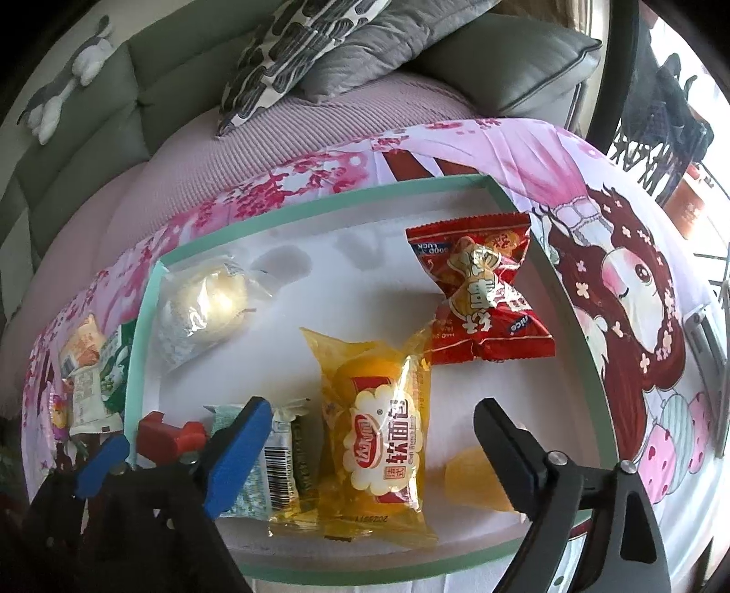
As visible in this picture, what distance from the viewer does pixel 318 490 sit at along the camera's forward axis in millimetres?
103

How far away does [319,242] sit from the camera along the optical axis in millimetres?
205

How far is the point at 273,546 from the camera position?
117 millimetres

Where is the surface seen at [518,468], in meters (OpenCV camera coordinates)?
(0.043, 0.043, 0.066)

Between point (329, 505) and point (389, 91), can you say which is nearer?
point (329, 505)

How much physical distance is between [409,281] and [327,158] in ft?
0.582

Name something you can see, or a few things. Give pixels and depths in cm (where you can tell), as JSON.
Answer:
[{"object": "clear-wrapped white bun", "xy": [200, 310]}, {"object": "tray", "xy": [571, 321], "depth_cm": 12.9}, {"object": "red candy-shaped bag", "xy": [483, 297], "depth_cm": 12.2}, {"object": "yellow bread packet", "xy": [383, 438], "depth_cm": 9.4}, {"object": "small orange jelly cup", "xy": [474, 478], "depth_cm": 10.3}]

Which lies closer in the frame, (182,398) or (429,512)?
(429,512)

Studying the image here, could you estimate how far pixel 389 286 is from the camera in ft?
0.590

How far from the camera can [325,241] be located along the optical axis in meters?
0.205

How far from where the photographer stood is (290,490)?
10.9 cm

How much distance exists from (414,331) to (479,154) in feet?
0.688

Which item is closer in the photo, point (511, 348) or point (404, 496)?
point (404, 496)

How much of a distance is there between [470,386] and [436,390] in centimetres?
1.9

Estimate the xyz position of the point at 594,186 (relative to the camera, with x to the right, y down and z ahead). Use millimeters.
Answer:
(240, -145, 202)

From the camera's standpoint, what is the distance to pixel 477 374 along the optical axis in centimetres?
14.7

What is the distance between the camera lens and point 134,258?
0.251 metres

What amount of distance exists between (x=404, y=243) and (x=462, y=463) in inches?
5.79
